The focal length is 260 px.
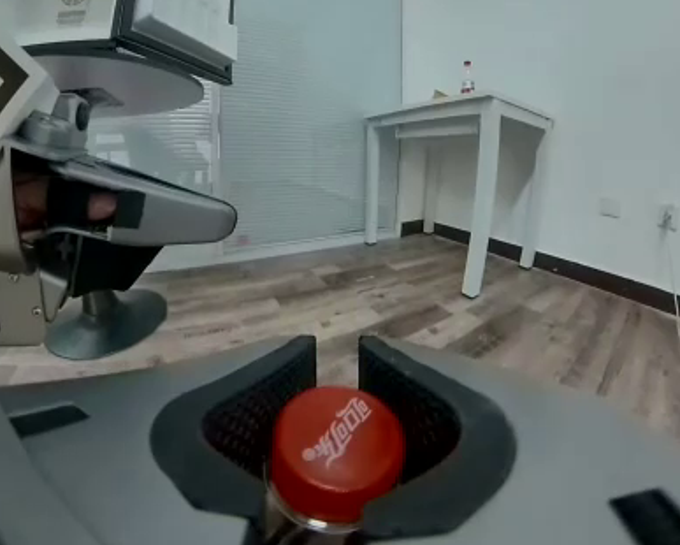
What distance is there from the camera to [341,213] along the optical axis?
1.483 meters

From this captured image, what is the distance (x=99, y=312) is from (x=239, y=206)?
0.749 meters

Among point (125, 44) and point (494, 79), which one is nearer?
point (125, 44)

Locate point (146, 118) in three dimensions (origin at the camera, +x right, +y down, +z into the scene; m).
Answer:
(-0.842, -0.614, 0.851)

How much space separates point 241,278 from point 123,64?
0.895 meters

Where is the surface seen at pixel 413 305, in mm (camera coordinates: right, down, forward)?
(264, 121, 955)

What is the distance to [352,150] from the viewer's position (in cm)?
135.3

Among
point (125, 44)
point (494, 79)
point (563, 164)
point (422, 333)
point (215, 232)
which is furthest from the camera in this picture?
point (494, 79)

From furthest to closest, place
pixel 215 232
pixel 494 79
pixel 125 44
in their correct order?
pixel 494 79 → pixel 125 44 → pixel 215 232

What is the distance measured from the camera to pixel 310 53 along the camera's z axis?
102.2cm

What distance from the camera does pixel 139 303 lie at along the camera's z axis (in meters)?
0.815

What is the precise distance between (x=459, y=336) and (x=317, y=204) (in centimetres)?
95.9

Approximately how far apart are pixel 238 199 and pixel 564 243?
62.41 inches

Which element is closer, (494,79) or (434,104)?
(434,104)

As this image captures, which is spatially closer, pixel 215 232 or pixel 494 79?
pixel 215 232

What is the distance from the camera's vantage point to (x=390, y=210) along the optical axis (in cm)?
164.1

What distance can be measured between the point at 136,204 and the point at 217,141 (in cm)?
116.9

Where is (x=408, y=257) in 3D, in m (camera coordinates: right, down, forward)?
(0.362, -0.073, 1.386)

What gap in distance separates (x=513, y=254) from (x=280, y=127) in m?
1.385

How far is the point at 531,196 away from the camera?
1.111 m

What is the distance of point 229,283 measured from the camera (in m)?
1.059

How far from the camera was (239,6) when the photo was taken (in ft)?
2.543

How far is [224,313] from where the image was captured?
865 millimetres
